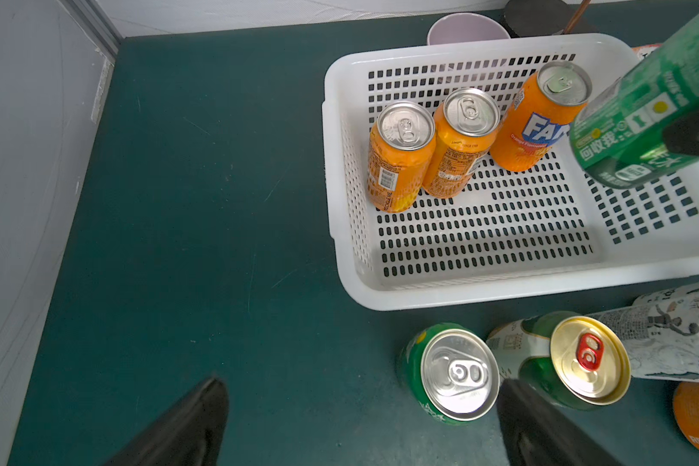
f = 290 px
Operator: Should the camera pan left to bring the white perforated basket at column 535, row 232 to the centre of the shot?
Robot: no
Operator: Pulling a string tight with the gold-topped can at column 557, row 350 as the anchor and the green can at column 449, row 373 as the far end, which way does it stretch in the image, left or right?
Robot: left
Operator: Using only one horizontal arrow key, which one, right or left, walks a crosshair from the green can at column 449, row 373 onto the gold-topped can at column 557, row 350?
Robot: right
